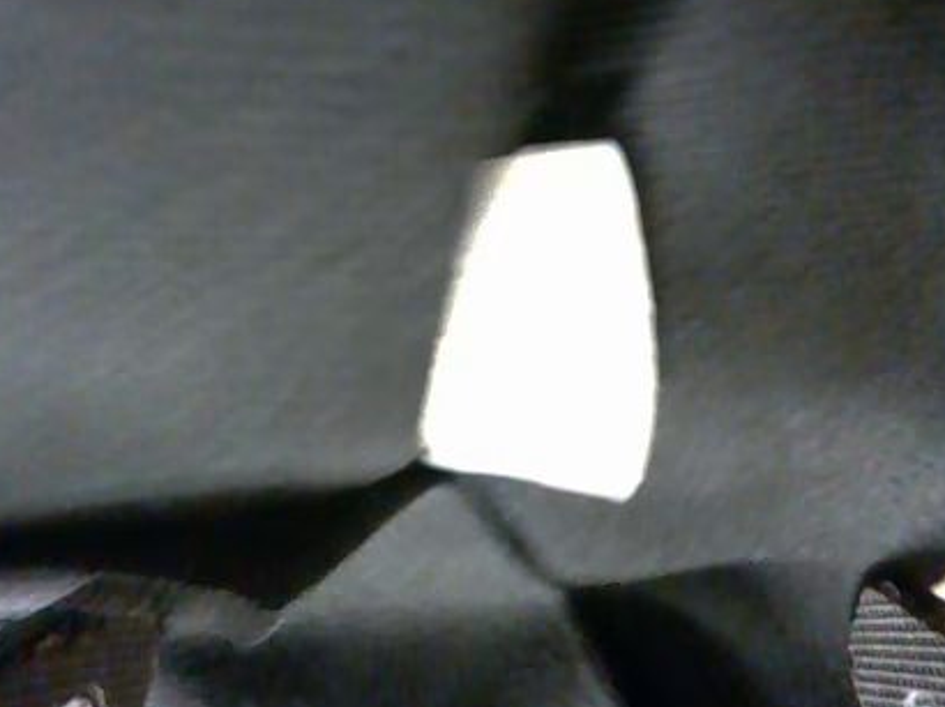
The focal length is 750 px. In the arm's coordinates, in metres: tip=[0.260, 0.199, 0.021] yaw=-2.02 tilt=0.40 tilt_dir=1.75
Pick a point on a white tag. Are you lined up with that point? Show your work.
White tag: pixel (542, 388)
Spot straight below the gripper: (547, 497)
Offset right in the picture ≈ -0.002 m
Offset up in the picture ≈ 0.019 m
Picture right, in the arm's axes = (cos(yaw), sin(yaw)) = (cos(-2.02), sin(-2.02)) = (-0.434, -0.901)
Picture up, in the arm's axes = (-sin(yaw), cos(yaw)) = (0.901, -0.434)
Move = offset right × picture right + offset up × picture up = -0.002 × (-0.434, -0.901) + 0.019 × (0.901, -0.434) = (0.018, -0.006) m
New position = tip + move = (0.260, 0.199) + (0.018, -0.006) = (0.278, 0.193) m
Length of the move = √(0.018² + (-0.006)²) = 0.019 m
Lined up (within 0.02 m)? 0.019 < 0.02, so yes
